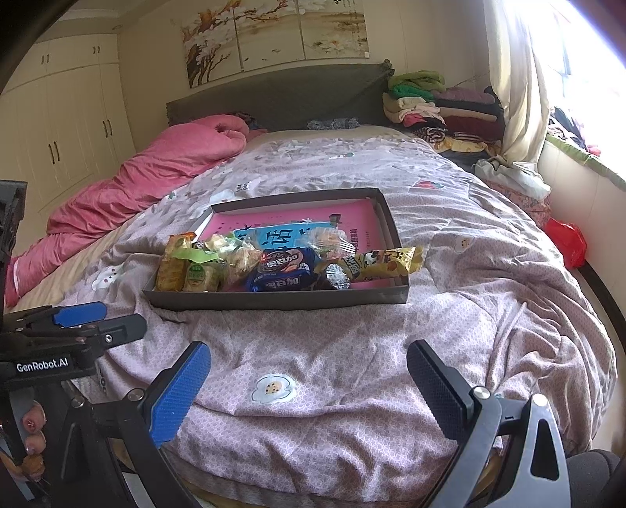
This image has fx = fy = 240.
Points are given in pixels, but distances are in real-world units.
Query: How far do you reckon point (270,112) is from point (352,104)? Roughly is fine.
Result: 28 in
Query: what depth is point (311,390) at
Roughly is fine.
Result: 7 in
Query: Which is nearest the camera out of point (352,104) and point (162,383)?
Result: point (162,383)
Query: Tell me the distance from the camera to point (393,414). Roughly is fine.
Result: 6 in
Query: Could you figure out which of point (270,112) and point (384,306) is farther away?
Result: point (270,112)
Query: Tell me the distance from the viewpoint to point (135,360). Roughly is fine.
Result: 8 in
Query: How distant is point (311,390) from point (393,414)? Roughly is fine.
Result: 3 in
